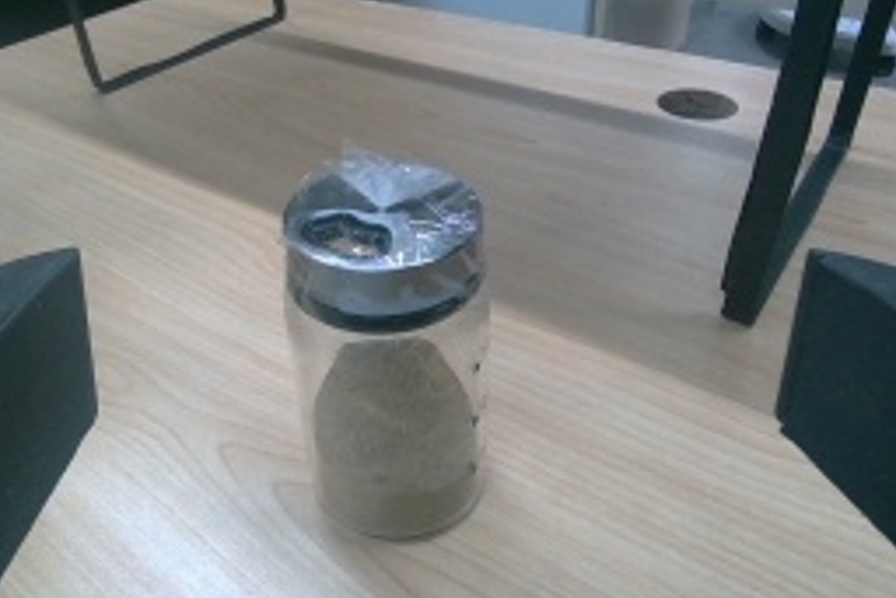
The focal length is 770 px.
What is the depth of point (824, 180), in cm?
45.8
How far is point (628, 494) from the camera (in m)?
0.287
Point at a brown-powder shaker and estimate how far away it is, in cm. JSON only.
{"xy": [390, 347], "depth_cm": 23.1}
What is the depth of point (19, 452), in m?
0.075
